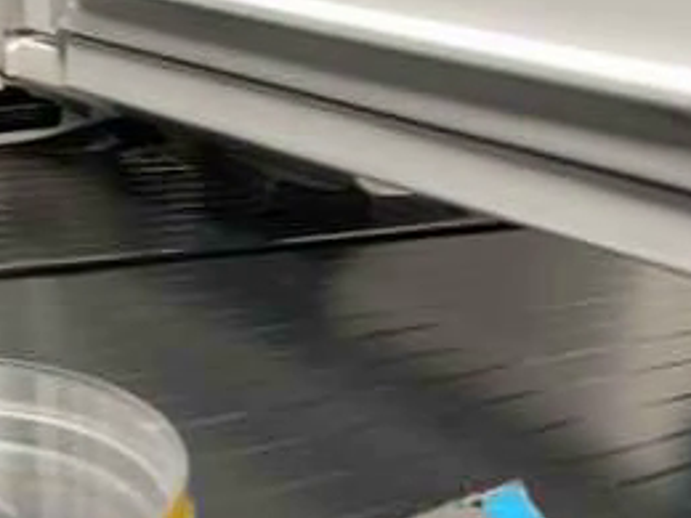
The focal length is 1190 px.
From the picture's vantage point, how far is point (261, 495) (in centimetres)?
24.3

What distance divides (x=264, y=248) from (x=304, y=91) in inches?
2.54

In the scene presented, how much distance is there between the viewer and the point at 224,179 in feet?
1.624

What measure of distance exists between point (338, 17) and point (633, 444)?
0.148 m

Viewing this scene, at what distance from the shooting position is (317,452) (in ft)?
0.867

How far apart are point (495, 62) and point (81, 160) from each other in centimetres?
24.1

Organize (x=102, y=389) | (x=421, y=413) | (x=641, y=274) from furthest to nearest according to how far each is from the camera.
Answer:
(x=641, y=274) → (x=421, y=413) → (x=102, y=389)

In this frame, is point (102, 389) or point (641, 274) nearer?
point (102, 389)

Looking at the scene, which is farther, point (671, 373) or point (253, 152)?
point (253, 152)

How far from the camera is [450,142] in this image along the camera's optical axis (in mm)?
335

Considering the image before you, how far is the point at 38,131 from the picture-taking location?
20.50 inches

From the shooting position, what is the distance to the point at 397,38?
0.331 m

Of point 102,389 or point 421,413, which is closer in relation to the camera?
point 102,389

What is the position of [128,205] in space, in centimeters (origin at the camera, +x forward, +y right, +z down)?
(44.4, -8.0, -1.9)

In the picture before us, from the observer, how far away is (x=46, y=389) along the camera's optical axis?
0.241 meters

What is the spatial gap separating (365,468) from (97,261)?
155 millimetres

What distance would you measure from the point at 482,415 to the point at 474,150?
0.078 metres

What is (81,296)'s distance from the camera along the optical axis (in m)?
0.349

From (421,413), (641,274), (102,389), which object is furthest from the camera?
(641,274)

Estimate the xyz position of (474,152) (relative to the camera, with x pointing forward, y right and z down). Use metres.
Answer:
(0.330, 0.035, -0.029)

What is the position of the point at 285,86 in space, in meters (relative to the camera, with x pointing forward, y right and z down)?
(0.372, -0.018, -0.052)

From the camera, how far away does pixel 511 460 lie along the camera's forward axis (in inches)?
10.58

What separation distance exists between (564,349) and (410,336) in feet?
0.147
